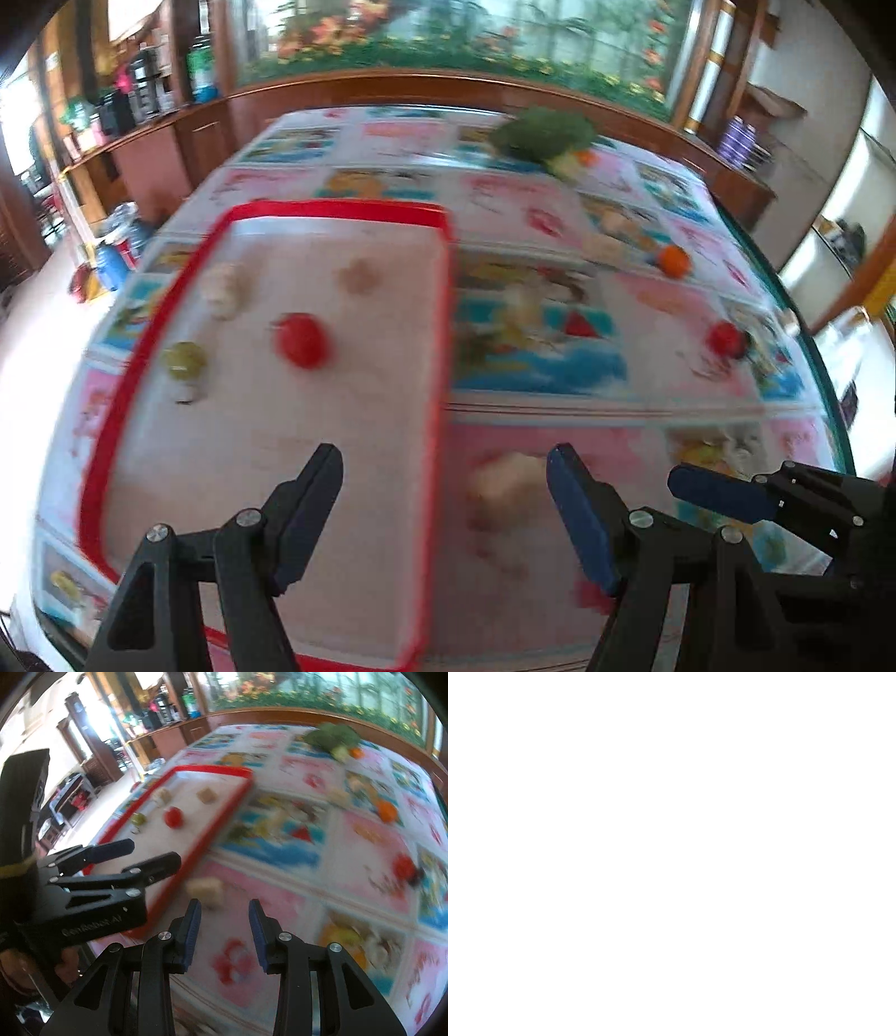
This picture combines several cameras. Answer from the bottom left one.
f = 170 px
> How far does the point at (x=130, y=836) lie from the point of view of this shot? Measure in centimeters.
roughly 27.5 centimeters
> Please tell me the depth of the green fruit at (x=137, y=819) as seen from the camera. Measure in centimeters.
roughly 27.1 centimeters
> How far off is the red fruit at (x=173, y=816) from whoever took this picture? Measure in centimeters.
roughly 23.6 centimeters
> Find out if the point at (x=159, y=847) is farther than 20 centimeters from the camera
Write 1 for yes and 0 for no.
1
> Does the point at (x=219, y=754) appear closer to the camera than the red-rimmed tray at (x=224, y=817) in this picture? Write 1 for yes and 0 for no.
0
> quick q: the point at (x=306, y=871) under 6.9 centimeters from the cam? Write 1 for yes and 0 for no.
0
